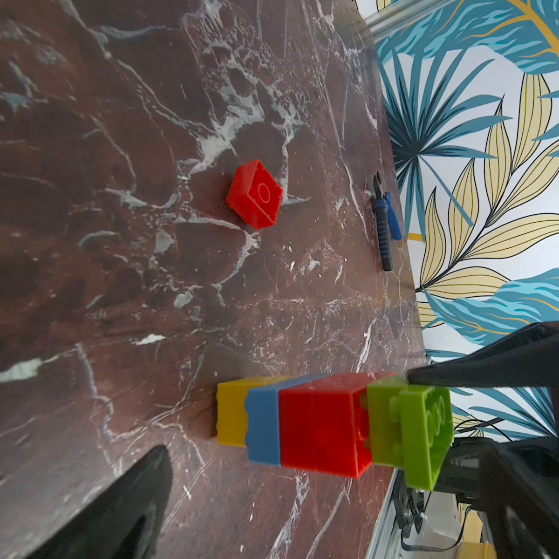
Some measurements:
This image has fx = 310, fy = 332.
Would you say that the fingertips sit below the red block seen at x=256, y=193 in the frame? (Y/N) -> Y
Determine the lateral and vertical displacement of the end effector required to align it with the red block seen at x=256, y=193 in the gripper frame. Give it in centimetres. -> left 4.8; up 3.9
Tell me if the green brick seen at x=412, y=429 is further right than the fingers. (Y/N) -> Y
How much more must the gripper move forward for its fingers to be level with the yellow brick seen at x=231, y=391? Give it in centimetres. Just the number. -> 7.3
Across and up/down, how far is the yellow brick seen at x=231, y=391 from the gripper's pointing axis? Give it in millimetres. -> left 55; down 49
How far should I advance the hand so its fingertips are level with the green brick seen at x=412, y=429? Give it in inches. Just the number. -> 0.8
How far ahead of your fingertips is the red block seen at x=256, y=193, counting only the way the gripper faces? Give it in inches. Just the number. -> 6.2
